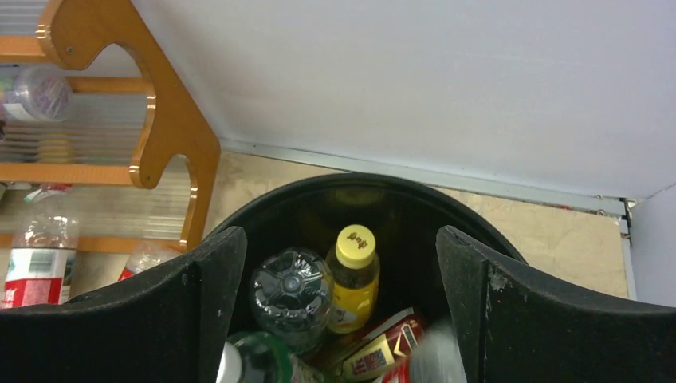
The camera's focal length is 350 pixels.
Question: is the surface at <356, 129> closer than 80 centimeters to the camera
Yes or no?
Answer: yes

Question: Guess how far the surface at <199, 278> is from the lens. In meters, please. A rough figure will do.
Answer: 0.10

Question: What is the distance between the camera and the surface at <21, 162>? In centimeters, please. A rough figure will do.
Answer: 39

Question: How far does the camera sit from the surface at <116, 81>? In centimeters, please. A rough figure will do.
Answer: 40

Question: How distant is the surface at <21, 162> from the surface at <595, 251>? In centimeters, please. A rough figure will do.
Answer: 73

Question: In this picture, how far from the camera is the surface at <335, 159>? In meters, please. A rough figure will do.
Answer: 0.55

